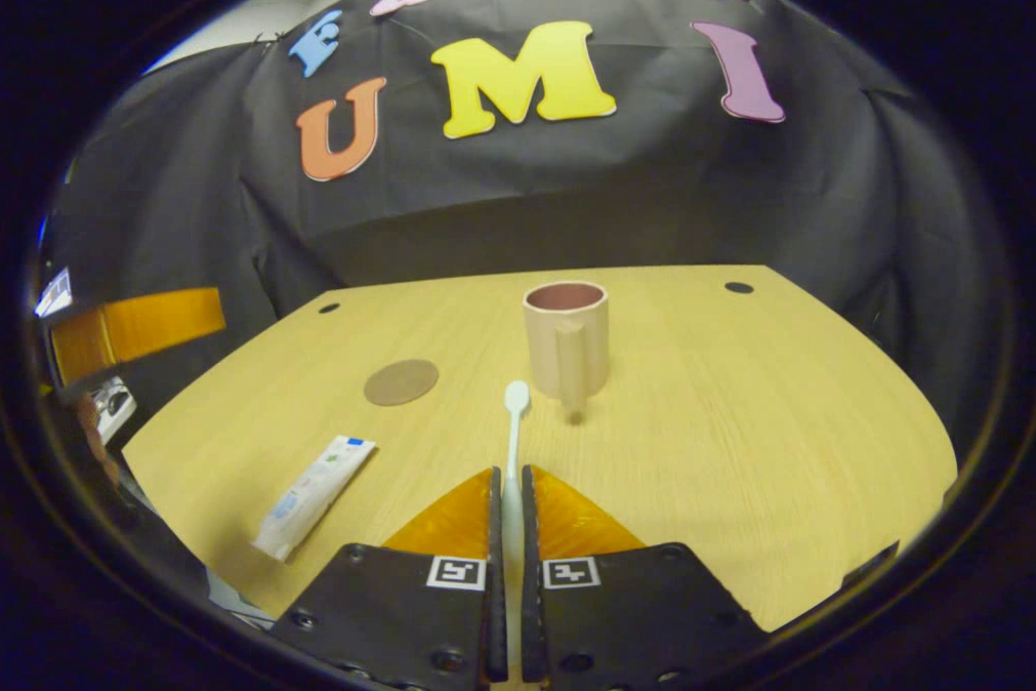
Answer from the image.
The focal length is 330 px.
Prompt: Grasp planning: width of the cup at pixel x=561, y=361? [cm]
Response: 6.6 cm.

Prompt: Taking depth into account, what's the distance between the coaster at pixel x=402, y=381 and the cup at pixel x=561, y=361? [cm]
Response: 20.0 cm.

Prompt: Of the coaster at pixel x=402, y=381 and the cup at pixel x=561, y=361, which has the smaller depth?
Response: The cup.

